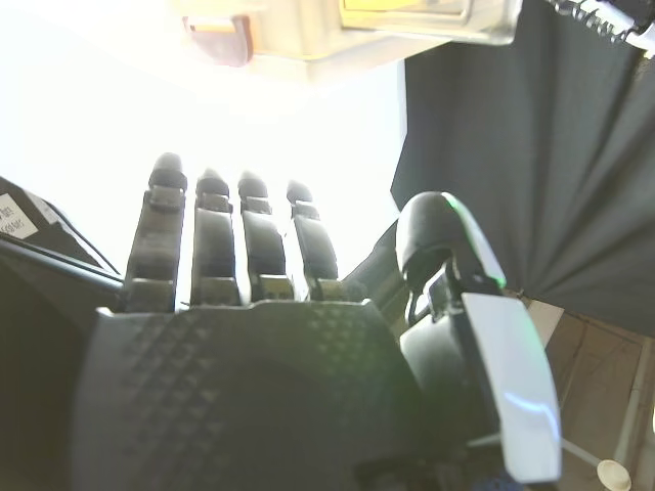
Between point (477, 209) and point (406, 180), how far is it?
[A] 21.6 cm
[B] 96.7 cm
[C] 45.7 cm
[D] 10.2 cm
[A]
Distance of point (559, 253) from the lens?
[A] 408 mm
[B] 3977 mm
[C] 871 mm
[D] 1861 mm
[C]
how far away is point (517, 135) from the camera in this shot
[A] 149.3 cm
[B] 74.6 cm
[B]
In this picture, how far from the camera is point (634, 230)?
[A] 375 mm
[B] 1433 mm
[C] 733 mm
[C]
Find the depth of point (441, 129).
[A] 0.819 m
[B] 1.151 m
[A]
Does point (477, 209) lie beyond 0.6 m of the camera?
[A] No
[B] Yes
[B]
